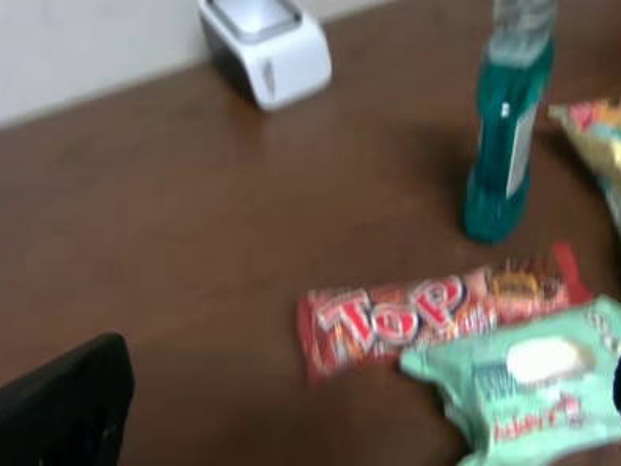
Relative to the jaws, the side-to-side position of the teal mouthwash bottle at 518,59 is 7.9 centimeters right.
The side-to-side move that centers the gripper on the green wipes pack at 525,378 is 7.3 centimeters right.
Viewed through the wrist-mounted camera, the green wipes pack at 525,378 is displaced vertically from the gripper's boresight by 11.2 centimeters down.
Along the gripper's pointing direction, the teal mouthwash bottle at 518,59 lies ahead of the fingertips by 20.1 centimeters.
